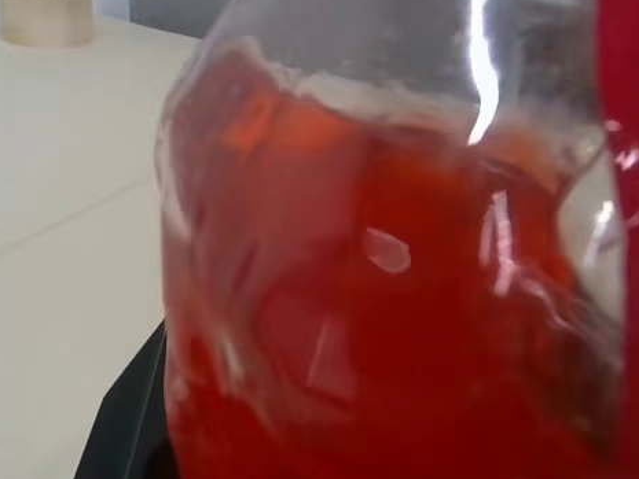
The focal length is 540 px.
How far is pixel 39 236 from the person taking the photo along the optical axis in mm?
271

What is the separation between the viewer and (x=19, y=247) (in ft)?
0.854

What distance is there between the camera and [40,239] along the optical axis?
0.268 metres

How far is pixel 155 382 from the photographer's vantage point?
2.79 inches

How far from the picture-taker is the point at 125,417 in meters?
0.066

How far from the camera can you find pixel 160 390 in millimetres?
71

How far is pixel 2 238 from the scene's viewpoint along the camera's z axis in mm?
265

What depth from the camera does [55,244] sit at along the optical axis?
10.50 inches

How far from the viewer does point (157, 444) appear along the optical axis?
0.064 m
